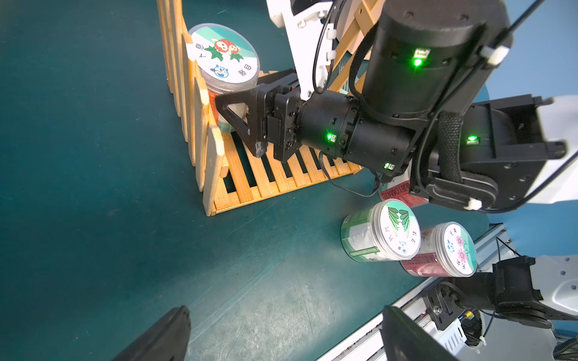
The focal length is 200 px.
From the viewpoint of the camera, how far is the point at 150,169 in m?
0.261

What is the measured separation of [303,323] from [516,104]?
307 millimetres

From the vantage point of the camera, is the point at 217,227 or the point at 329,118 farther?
the point at 217,227

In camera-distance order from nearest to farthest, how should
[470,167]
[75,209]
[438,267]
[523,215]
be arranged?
[470,167]
[75,209]
[438,267]
[523,215]

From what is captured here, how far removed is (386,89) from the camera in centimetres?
14.6

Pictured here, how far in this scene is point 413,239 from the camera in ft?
0.952

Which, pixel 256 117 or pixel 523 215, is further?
pixel 523 215

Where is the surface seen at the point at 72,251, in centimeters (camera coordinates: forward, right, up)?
(21.2, -22.4, -5.4)

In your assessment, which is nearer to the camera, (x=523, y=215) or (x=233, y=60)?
(x=233, y=60)

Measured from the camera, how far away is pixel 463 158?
158 millimetres

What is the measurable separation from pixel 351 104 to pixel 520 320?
403 millimetres

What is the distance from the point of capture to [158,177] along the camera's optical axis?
262 millimetres

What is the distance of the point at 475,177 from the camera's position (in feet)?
0.512

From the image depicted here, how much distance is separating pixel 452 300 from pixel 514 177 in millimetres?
349

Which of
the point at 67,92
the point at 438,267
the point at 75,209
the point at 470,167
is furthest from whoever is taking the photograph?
the point at 438,267

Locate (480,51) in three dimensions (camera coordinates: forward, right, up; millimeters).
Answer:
(117, 112, 78)

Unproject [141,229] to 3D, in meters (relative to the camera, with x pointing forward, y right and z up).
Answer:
(0.240, -0.170, -0.037)

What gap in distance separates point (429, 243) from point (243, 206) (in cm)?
30.5

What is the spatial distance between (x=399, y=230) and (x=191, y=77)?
0.970ft

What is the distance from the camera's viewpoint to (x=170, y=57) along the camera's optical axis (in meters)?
0.216

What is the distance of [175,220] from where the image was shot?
0.841ft

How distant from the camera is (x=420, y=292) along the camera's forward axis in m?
0.381

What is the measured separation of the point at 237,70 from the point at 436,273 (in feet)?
1.353
